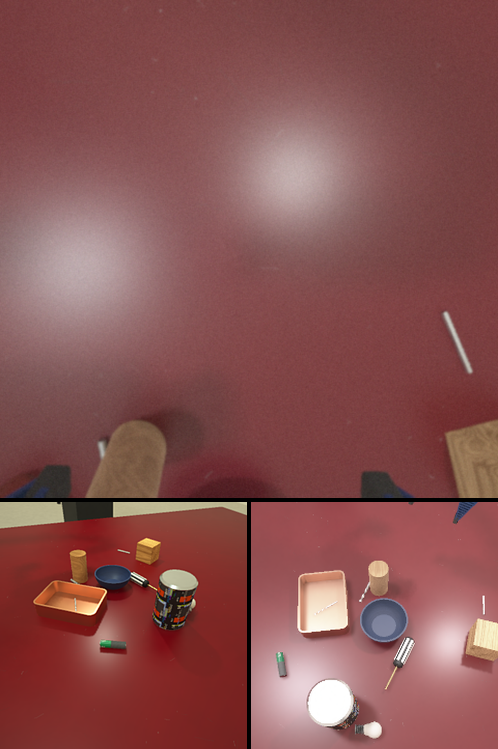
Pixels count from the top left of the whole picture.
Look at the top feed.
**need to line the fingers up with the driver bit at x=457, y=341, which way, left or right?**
Right

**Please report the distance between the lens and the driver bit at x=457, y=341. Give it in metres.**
0.279 metres

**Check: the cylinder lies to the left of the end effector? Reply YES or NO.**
YES

